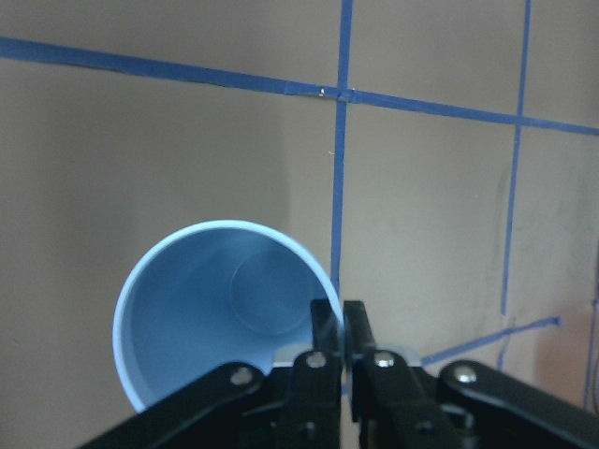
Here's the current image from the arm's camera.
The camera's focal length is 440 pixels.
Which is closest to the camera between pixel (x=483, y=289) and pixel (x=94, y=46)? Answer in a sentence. In this photo, of pixel (x=483, y=289) and pixel (x=94, y=46), the one closer to the camera is pixel (x=94, y=46).
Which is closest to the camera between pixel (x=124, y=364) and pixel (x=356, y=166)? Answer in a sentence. In this photo, of pixel (x=124, y=364) and pixel (x=356, y=166), the one closer to the camera is pixel (x=124, y=364).
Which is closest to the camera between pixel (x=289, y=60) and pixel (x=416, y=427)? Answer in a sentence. In this photo, of pixel (x=289, y=60) and pixel (x=416, y=427), the one closer to the camera is pixel (x=416, y=427).
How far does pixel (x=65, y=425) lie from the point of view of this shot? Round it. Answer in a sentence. Pixel (x=65, y=425) is at a depth of 0.25 meters.
